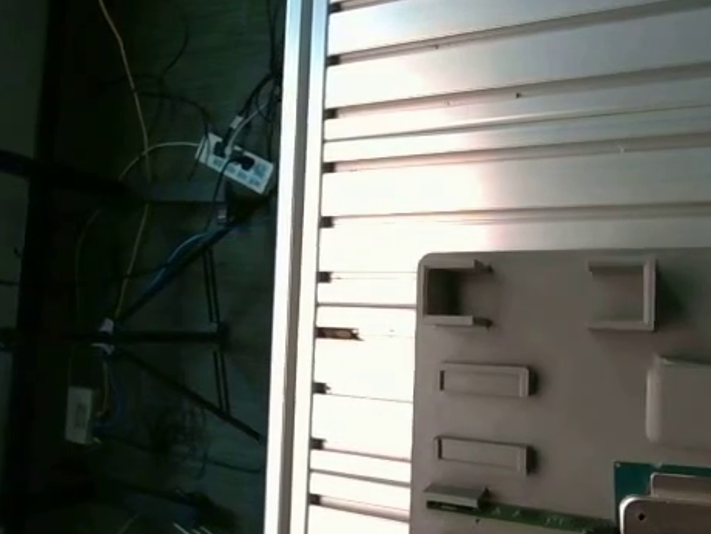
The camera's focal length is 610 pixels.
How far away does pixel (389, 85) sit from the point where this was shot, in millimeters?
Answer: 396 mm.
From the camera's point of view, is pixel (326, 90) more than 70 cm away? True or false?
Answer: False.
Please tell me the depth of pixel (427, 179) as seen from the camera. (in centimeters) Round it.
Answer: 38 cm.
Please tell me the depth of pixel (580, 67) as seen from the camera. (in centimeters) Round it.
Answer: 36 cm.
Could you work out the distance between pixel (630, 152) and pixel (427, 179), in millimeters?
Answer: 114 mm.
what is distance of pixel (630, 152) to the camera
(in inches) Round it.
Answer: 13 in.
